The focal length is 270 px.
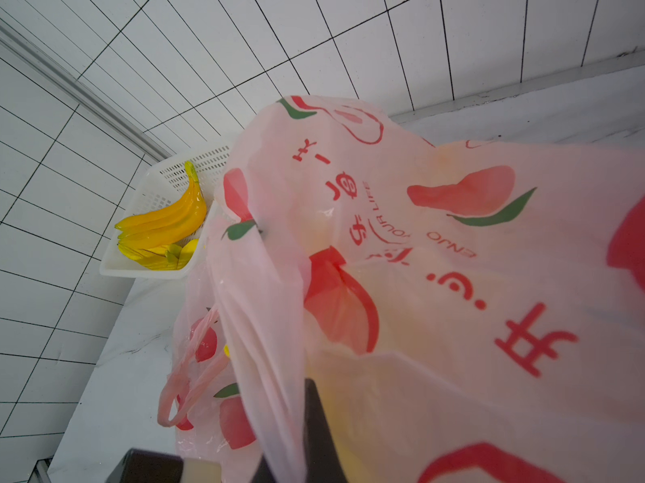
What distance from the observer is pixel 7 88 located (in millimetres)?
501

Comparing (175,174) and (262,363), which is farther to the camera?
(175,174)

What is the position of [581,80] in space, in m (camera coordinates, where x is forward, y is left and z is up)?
(0.329, -0.287, 0.168)

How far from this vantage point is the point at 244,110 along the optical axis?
540 mm

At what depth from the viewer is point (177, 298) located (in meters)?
0.53

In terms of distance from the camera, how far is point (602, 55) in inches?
13.49

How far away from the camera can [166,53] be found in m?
0.46

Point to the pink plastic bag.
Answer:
[446,251]

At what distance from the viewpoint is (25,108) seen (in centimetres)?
52.3

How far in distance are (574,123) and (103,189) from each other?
0.89 metres

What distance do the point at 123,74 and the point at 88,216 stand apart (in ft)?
1.06

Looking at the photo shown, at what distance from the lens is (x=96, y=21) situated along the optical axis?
0.44m

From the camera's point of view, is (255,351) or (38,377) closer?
(255,351)

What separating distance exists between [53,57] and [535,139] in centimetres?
88.1

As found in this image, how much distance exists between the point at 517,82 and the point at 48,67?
88.6 centimetres

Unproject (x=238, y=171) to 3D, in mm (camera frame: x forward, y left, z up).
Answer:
(154, 49, 38)

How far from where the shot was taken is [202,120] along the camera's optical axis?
595 millimetres

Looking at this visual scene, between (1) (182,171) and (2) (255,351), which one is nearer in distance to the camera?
(2) (255,351)
